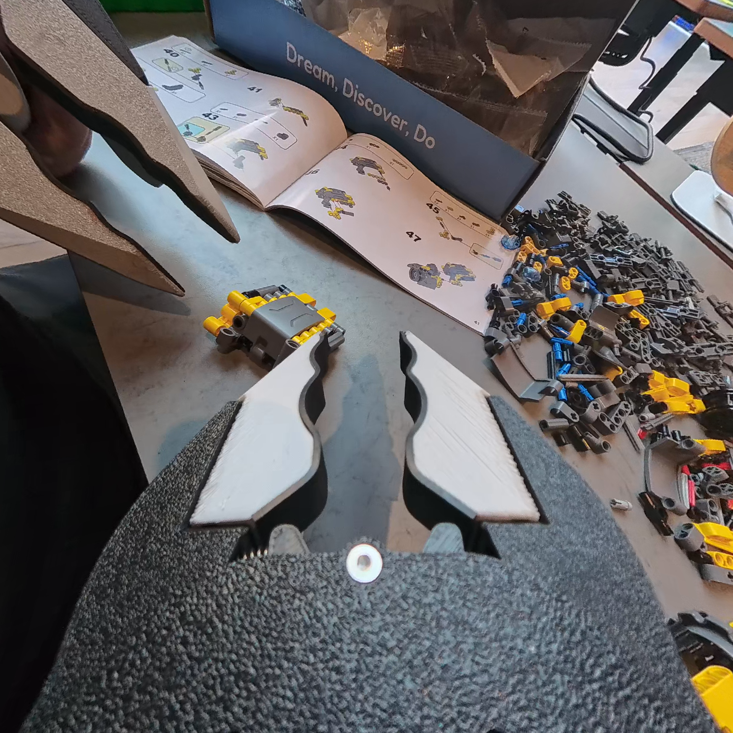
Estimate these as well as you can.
**Question:** What distance separates the spot at <657, 117> from the camera?
**Answer:** 83.8 inches

**Question:** what is distance of the spot at <701, 76> to the camera
**Answer:** 105.6 inches

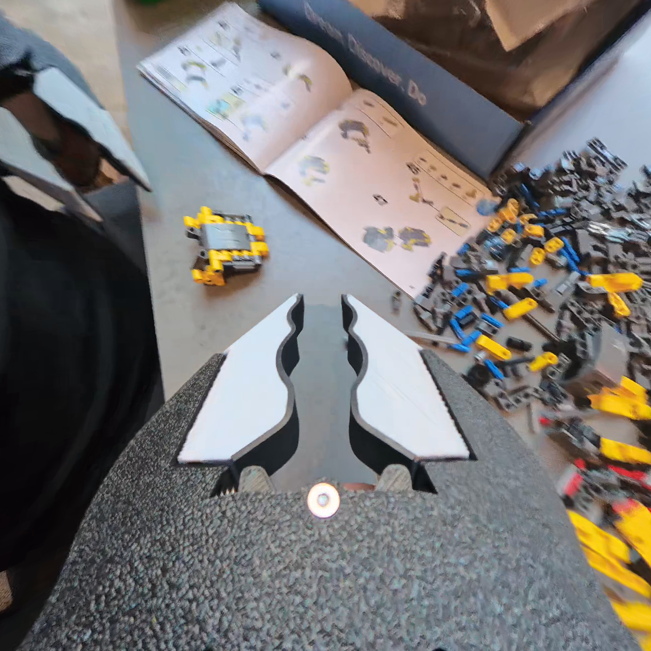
**Question:** What distance separates the spot at <617, 284> from the camera?
**Answer:** 8.4 inches

**Question:** what is distance of the spot at <25, 536> to the camera
**Answer:** 8.7 inches

